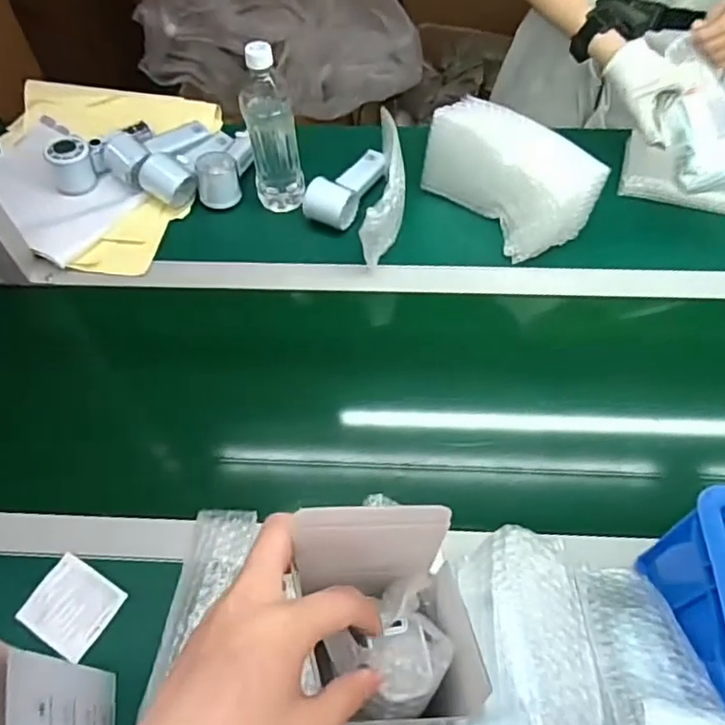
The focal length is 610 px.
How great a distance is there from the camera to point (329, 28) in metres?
1.547

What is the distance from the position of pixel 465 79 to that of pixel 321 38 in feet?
1.294

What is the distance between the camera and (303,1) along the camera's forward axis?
1531 millimetres

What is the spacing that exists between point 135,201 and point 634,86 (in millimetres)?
664

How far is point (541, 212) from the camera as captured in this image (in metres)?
0.741

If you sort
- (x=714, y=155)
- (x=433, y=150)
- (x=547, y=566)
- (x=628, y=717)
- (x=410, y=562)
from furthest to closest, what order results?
(x=433, y=150) → (x=714, y=155) → (x=547, y=566) → (x=628, y=717) → (x=410, y=562)

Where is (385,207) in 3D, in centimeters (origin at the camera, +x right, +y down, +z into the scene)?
(2.7, -18.3, 72.6)

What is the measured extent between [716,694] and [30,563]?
0.611 meters

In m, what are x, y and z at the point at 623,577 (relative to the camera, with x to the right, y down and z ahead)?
(0.216, 0.178, 0.507)

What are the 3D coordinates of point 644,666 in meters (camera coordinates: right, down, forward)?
(0.193, 0.208, 0.420)

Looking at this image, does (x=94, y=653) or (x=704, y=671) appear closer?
(x=704, y=671)

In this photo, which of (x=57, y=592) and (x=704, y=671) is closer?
(x=704, y=671)

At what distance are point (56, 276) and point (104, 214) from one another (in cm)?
10.7

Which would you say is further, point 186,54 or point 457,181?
point 186,54

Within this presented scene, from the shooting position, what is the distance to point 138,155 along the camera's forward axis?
2.823 feet

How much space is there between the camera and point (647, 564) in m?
0.568

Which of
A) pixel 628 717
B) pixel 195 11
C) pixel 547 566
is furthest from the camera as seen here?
pixel 195 11

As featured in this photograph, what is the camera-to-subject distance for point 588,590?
1.605 feet

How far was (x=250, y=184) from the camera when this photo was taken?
0.864m

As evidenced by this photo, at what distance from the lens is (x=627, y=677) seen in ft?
1.351

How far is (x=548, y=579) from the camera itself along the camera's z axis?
17.78 inches

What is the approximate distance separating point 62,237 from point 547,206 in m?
0.628

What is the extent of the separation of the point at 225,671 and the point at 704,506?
1.220ft
